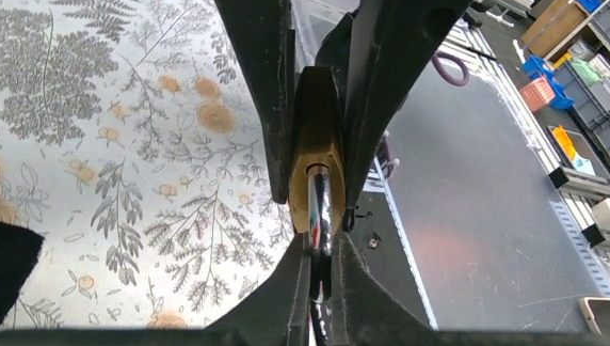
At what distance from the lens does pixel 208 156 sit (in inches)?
16.85

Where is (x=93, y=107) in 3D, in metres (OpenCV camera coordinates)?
(-0.180, -0.056, 0.401)

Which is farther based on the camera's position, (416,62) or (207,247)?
(207,247)

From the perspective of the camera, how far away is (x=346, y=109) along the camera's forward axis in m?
0.147

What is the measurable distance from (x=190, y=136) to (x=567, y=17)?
13.449ft

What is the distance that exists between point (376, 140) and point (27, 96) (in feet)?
1.135

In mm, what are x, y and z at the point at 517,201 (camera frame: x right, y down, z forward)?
(309, 41, 645)

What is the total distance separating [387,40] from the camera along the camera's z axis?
4.27 inches

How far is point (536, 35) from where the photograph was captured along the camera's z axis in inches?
149.94

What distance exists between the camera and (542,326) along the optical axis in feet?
1.640

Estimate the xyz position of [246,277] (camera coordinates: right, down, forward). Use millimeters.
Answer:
(-46, 84, 370)

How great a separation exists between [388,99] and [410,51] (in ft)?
0.052

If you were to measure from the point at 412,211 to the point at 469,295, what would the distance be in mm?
108

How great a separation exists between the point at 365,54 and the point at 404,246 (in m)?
0.382

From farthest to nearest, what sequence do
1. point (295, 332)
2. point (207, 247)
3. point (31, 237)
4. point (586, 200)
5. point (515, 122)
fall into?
1. point (515, 122)
2. point (586, 200)
3. point (207, 247)
4. point (31, 237)
5. point (295, 332)

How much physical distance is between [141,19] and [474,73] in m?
0.613

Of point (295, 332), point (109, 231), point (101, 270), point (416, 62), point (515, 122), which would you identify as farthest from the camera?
point (515, 122)

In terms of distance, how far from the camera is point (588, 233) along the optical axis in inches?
26.69

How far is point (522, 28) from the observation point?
4191mm

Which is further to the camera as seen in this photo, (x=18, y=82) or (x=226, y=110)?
(x=226, y=110)

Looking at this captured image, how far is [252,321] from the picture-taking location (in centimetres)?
7.8

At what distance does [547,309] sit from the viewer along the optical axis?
0.525 metres

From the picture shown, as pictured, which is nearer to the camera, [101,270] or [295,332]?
[295,332]
